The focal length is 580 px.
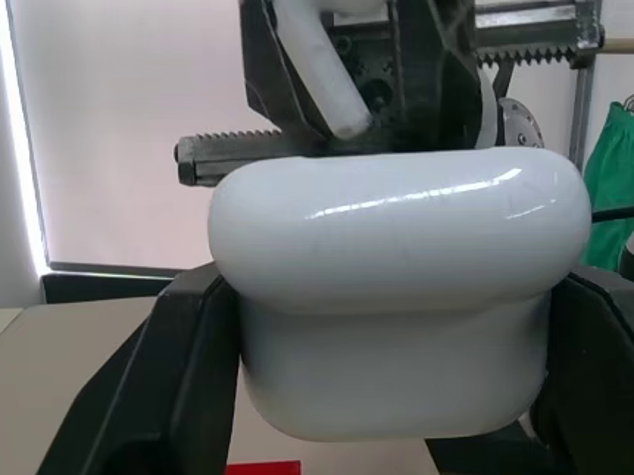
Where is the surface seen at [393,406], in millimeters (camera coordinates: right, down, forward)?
(12, 27, 91)

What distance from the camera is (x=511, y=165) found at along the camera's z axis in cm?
7.7

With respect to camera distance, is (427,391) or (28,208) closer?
(427,391)

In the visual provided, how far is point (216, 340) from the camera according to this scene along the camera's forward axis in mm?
79

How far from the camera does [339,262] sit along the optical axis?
74mm

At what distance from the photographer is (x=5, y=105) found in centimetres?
109.6

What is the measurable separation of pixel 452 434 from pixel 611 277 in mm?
36

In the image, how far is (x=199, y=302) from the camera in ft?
0.262

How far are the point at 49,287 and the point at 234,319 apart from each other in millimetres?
1267

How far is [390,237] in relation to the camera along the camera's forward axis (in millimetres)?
74

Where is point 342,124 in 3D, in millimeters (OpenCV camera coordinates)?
(4, -19, 97)

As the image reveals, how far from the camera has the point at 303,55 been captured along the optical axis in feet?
0.313

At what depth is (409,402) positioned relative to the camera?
9.1 centimetres

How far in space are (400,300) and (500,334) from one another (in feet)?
0.064

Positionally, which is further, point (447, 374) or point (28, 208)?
point (28, 208)

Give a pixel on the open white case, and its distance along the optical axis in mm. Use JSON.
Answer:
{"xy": [400, 280], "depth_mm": 75}
